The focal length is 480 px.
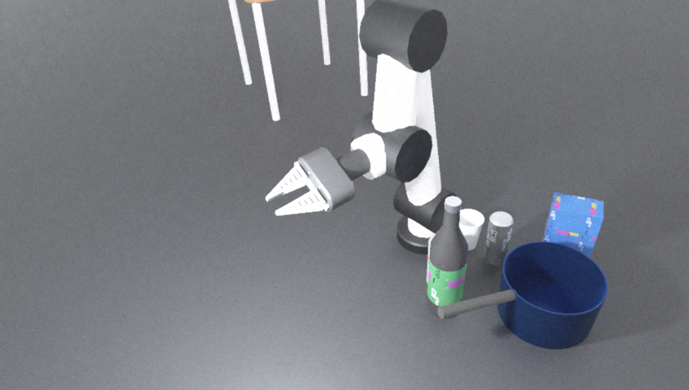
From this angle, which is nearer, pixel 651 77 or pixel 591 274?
pixel 591 274

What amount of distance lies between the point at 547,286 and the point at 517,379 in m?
0.258

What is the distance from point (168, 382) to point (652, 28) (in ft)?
8.345

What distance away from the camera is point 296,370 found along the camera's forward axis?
3.182ft

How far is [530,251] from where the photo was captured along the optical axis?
1.063 metres

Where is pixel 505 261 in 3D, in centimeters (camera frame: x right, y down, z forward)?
(34.5, 14.1, 101.5)

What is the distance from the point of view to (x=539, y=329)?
941 mm

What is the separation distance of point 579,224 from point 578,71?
1174mm

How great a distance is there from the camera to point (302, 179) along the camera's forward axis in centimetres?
84.7

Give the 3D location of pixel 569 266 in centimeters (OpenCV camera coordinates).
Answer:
(49.9, 15.9, 105.3)

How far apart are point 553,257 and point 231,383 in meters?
0.743

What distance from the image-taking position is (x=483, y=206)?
1.332m

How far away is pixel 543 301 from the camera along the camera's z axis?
1.057m

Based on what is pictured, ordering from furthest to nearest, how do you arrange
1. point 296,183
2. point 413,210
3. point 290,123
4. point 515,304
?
point 290,123
point 413,210
point 515,304
point 296,183

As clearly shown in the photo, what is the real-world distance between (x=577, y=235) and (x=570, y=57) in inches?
51.71

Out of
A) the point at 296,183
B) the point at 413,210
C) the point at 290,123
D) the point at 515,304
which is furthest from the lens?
the point at 290,123

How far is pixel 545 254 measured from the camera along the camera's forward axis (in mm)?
1067

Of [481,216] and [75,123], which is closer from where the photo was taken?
[481,216]

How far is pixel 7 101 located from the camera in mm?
2119

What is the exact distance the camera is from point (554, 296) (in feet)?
3.501

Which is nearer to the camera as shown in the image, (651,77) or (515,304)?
(515,304)

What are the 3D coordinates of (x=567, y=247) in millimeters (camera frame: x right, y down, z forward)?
(484, 114, 1032)

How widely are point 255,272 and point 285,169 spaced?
451 mm
